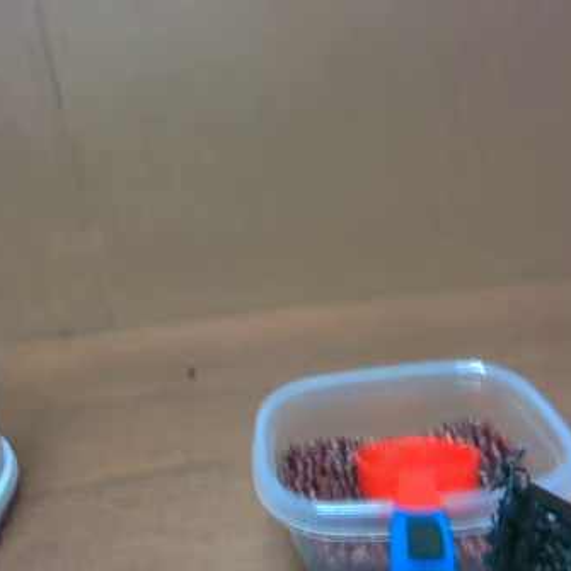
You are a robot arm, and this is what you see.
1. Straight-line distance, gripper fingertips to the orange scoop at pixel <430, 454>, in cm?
25.5
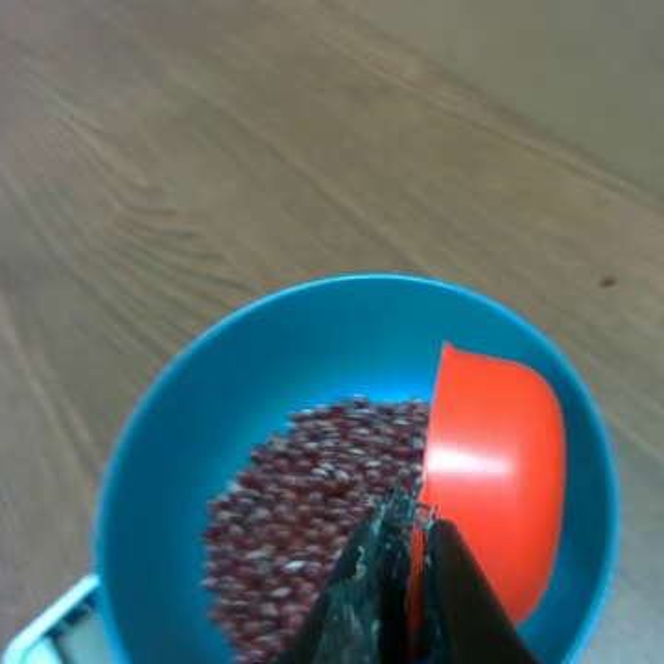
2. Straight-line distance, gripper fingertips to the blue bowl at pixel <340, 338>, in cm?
17.1
